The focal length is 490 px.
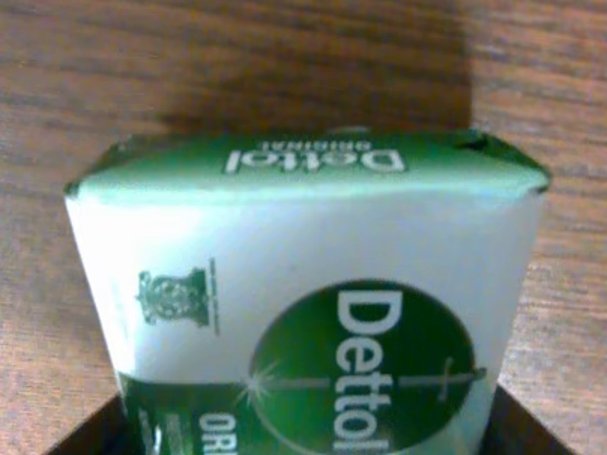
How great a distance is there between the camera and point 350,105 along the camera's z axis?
0.08 meters

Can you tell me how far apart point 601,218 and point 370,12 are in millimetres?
55

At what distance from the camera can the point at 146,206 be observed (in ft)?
0.16

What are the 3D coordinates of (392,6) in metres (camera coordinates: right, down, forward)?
(0.013, -0.032, 0.070)

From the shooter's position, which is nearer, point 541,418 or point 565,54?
point 565,54

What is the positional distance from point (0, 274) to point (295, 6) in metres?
0.07

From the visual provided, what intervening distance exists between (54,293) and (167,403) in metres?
0.04

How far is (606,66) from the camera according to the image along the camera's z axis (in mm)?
75

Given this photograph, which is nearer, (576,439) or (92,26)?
(92,26)

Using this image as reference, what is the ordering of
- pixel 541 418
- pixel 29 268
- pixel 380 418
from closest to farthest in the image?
pixel 380 418 < pixel 29 268 < pixel 541 418

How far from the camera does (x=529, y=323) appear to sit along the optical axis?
96 mm

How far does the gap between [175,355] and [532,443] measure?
0.153 ft

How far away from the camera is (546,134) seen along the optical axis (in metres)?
0.08

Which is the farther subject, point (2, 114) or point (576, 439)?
point (576, 439)

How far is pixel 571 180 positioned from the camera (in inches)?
3.26

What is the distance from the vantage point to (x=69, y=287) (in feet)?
0.29

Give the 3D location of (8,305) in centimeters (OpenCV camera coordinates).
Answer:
(-5.5, 1.5, 9.1)

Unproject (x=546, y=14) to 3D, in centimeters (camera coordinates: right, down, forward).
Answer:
(3.6, -3.2, 7.1)

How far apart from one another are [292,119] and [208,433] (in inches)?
1.83

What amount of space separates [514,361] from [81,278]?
0.09 m

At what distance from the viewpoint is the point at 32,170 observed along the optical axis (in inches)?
3.12

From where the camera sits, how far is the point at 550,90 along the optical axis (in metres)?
0.08

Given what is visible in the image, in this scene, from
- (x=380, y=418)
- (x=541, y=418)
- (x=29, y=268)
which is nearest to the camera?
(x=380, y=418)
